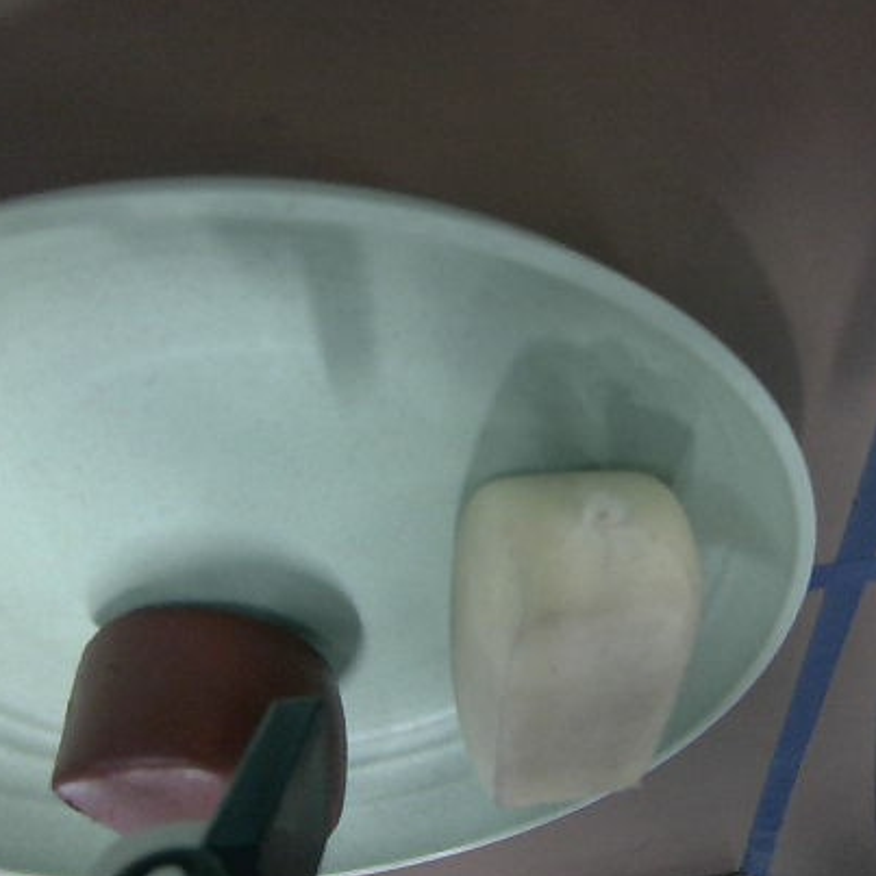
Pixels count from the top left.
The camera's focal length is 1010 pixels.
In this camera frame, is the plate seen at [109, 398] above or below where the gripper is pointing, i.e. should it move up or down?
=> Up.
can u tell if the plate is left or right of gripper
=> Left.
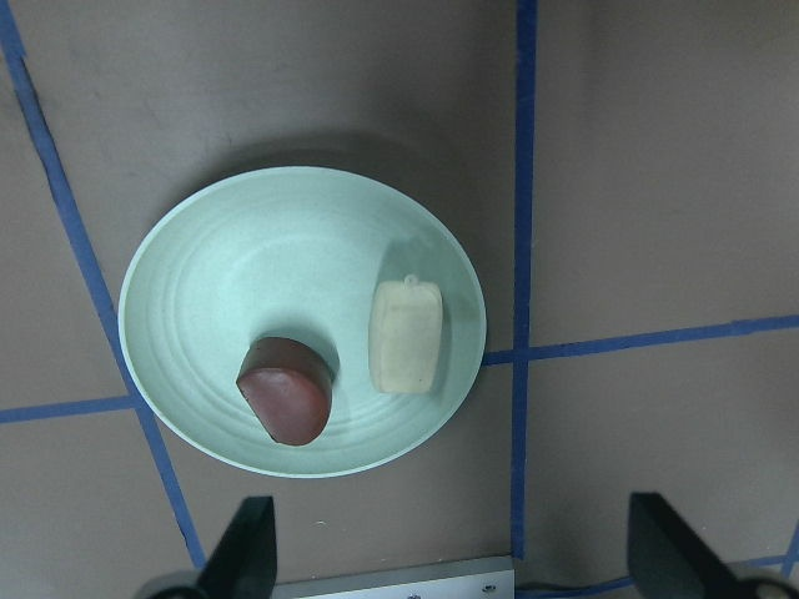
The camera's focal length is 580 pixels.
In this camera frame, is the plate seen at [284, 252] above or below where the gripper is pointing, i.e. should it move up or down?
=> Up.
can u tell if the plate is left or right of gripper
=> Left.
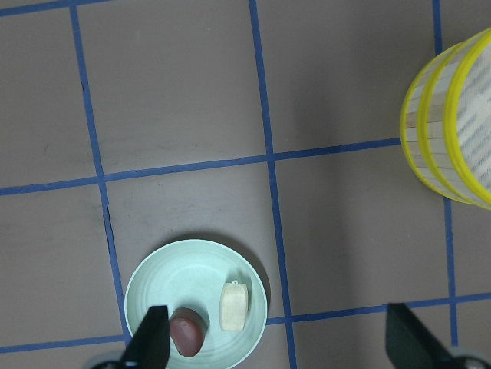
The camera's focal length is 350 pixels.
can u tell if the plate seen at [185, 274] is left or right of gripper
=> Left.
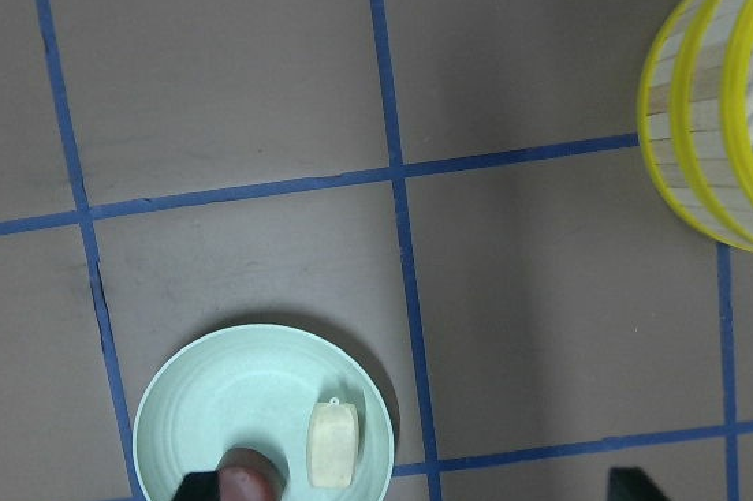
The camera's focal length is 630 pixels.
can u tell if the plate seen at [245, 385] is left or right of gripper
=> Left.
